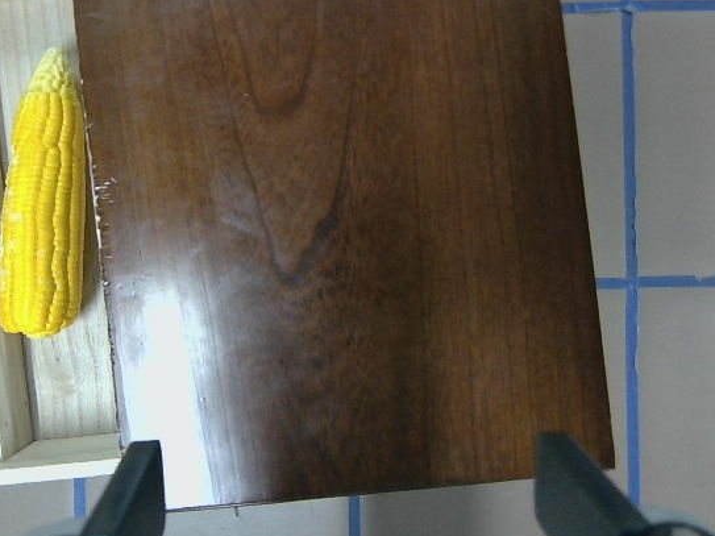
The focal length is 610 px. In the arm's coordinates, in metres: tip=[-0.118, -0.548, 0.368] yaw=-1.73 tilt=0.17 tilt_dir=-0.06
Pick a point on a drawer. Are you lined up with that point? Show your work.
Drawer: at (23, 407)
Going straight down, the gripper lands at: (329, 358)
Error right in the image ≈ -0.206 m
Error up in the image ≈ -0.043 m
Image right, in the arm's axes = (cos(yaw), sin(yaw)) = (cos(-1.73), sin(-1.73)) = (-0.159, -0.987)
Image up, in the arm's axes = (-sin(yaw), cos(yaw)) = (0.987, -0.159)
Move = error right * image right + error up * image up = -0.206 * (-0.159, -0.987) + (-0.043) * (0.987, -0.159) = (-0.010, 0.210) m
New position = tip + move = (-0.118, -0.548) + (-0.010, 0.210) = (-0.128, -0.338) m
Distance to move = sqrt((-0.010)^2 + 0.210^2) = 0.210 m
Lined up (within 0.02 m)? 0.210 >= 0.02, so no
